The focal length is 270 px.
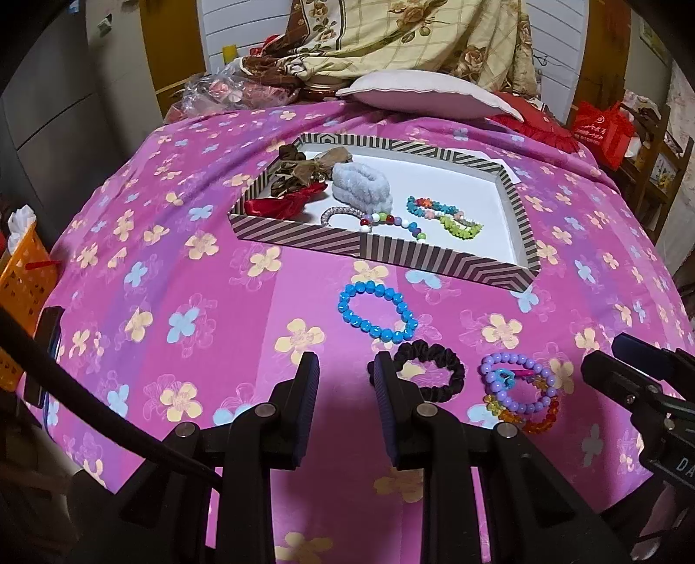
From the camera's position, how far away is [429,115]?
0.51m

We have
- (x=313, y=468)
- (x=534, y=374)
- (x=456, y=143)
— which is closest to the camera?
(x=313, y=468)

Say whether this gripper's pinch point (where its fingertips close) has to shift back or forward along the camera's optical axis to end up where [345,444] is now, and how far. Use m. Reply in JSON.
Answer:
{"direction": "forward", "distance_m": 0.038}

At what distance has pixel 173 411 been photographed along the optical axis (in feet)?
0.58

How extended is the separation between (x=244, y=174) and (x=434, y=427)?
429 millimetres

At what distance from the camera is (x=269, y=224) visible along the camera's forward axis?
0.26 m

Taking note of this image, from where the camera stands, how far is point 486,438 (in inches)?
2.66

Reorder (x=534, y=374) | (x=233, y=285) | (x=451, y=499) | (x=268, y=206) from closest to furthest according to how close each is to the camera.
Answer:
(x=451, y=499)
(x=534, y=374)
(x=233, y=285)
(x=268, y=206)

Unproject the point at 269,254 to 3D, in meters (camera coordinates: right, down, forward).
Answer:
(-0.084, -0.039, 0.274)

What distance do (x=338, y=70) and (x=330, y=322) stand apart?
854 mm

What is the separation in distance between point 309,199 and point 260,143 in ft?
0.66

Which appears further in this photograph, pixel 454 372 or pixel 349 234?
pixel 349 234

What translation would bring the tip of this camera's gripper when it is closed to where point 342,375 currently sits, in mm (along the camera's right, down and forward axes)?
(-4, 31, 70)

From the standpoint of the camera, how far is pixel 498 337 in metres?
0.21

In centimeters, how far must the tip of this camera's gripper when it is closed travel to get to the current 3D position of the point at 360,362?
7.9

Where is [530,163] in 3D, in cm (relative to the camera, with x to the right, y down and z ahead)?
(40.2, -28.4, 43.9)

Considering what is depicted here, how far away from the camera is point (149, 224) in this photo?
0.30 meters

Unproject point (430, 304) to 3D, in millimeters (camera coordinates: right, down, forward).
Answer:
(75, 12, 237)

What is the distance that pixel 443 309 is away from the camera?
0.23 metres

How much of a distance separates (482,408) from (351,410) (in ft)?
0.34

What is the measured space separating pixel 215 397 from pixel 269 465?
15.0 centimetres

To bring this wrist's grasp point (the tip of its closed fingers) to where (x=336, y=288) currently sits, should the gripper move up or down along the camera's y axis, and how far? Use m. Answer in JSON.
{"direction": "up", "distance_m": 0.038}

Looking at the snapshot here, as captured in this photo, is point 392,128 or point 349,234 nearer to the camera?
point 349,234

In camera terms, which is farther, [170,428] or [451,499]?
[170,428]

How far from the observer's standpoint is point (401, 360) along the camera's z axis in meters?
0.20

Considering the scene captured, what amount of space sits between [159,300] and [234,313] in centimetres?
10.0

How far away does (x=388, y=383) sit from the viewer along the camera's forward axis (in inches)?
3.77
